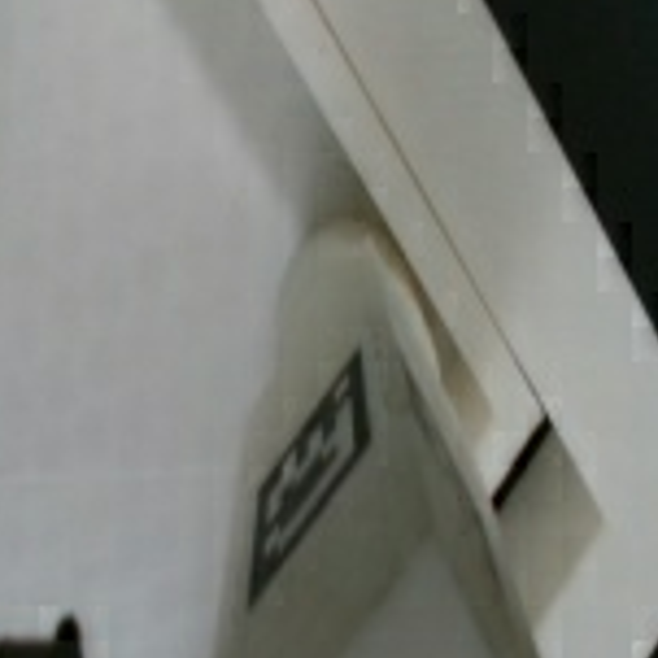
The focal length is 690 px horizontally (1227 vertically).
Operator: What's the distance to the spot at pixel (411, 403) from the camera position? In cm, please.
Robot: approx. 8.4 centimeters
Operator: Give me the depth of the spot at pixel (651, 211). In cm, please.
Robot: approx. 16.0 centimeters
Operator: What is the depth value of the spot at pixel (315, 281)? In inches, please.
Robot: approx. 5.5 inches
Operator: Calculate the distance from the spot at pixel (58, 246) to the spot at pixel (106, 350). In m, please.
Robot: approx. 0.017 meters
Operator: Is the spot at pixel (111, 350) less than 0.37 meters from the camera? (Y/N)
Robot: Y
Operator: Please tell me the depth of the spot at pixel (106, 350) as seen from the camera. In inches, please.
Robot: approx. 6.2 inches
